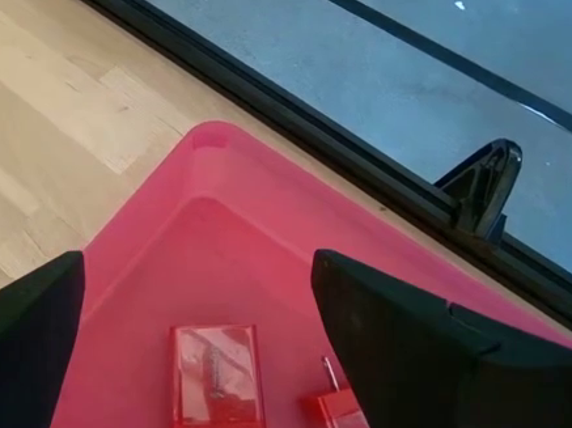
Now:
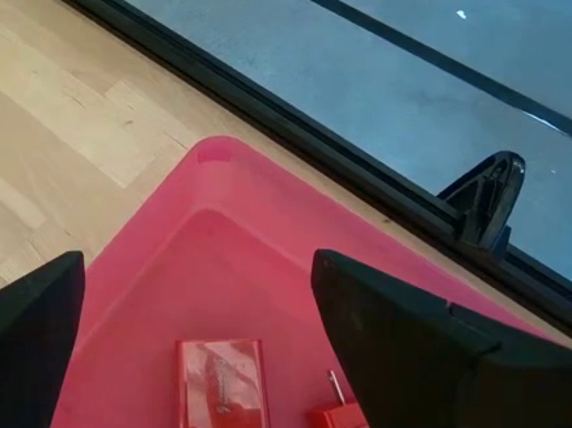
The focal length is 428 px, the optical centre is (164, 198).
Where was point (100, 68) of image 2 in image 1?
[95, 53]
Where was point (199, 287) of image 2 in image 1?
[194, 274]
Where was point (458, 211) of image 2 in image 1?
[454, 199]
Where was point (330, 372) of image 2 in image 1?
[324, 358]
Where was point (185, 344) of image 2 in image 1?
[179, 331]
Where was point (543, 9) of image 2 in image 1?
[542, 0]
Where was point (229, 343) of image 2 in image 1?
[224, 329]
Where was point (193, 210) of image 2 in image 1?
[188, 196]
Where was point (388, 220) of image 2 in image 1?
[384, 208]
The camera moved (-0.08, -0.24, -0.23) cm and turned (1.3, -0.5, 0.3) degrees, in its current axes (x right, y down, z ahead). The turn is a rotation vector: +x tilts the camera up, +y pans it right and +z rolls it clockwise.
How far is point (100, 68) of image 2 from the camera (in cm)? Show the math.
In image 1: (95, 53)
Lens distortion: small
Corrected for the turn = (95, 53) rotated by (-1.3, 0.5, -0.3) degrees = (99, 64)
Disparity in y = 64 - 68 = -4 px, too small to triangulate
Depth by eye ≈ 33.3 cm
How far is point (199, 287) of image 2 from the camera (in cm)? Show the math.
In image 1: (194, 274)
Lens distortion: small
Corrected for the turn = (194, 274) rotated by (-1.3, 0.5, -0.3) degrees = (198, 284)
Disparity in y = 284 - 287 = -3 px, too small to triangulate
Depth by eye ≈ 26.0 cm
